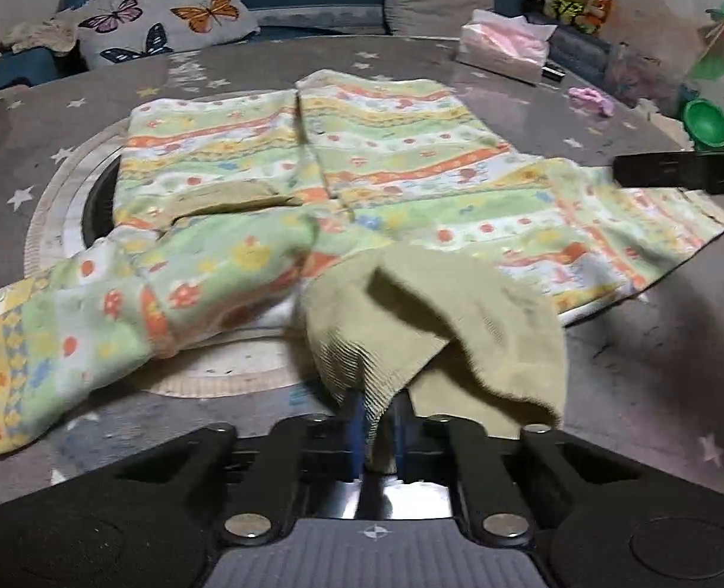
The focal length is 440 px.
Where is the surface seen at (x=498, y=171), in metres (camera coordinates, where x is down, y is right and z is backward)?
(-0.092, 0.102, -0.311)

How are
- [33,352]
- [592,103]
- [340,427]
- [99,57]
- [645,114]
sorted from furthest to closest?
[645,114], [99,57], [592,103], [33,352], [340,427]

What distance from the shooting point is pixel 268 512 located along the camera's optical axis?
6.5cm

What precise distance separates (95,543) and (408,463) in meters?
0.070

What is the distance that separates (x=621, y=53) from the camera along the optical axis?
5.011ft

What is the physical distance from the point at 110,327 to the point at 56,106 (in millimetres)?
367

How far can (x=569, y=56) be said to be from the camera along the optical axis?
71.46 inches

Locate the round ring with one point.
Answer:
(48, 207)

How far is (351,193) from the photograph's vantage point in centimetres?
27.9

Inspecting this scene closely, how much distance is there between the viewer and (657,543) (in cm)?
4.7

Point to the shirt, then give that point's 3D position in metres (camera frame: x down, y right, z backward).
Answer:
(375, 154), at (-0.107, 0.010, -0.328)

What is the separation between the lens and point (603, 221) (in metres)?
0.301

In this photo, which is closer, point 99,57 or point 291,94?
point 291,94

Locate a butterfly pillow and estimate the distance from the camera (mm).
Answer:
[161,12], 1127 mm

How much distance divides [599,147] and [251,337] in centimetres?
42.2

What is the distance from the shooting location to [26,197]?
0.254m

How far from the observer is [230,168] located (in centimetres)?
29.6

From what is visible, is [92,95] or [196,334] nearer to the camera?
[196,334]

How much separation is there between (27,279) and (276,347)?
0.503 ft

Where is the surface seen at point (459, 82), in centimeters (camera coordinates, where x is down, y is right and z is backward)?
(-25.4, 11.5, -47.9)
